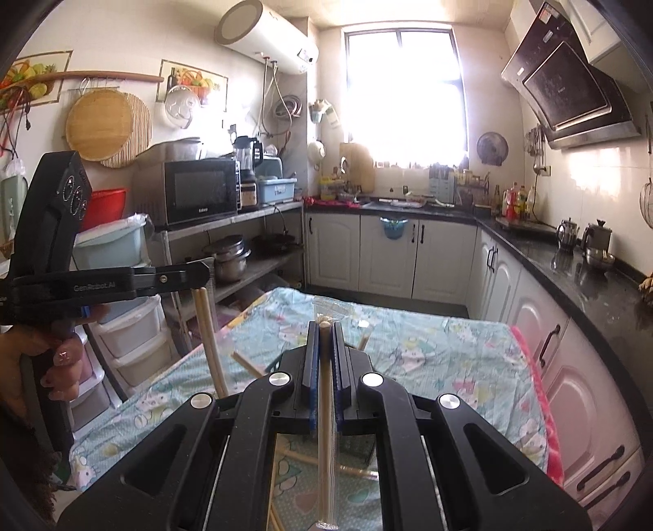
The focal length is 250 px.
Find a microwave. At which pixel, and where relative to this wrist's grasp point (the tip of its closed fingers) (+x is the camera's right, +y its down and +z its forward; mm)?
[200, 191], offset (-537, -368, 825)

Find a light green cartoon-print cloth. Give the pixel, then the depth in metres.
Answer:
(429,351), 0.514 metres

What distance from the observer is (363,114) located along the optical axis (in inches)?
79.92

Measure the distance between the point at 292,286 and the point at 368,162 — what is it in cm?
127.9

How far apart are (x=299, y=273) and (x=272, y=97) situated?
1521mm

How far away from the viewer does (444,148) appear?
185.1cm

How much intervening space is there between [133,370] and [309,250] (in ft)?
4.898

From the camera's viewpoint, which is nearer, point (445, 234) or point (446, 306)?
point (445, 234)

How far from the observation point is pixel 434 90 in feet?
5.589

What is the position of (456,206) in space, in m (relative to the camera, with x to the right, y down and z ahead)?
(1.062, -0.500, 1.770)

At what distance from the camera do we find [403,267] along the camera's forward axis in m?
1.720

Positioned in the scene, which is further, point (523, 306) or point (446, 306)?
point (446, 306)

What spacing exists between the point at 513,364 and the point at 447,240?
1253mm

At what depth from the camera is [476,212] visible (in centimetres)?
159.4

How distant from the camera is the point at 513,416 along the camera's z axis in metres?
0.290

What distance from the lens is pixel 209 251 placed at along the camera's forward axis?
1.210m

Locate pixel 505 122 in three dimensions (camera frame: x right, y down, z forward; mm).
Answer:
(1556, -1255, 1459)

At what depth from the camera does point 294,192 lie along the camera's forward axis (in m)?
1.871
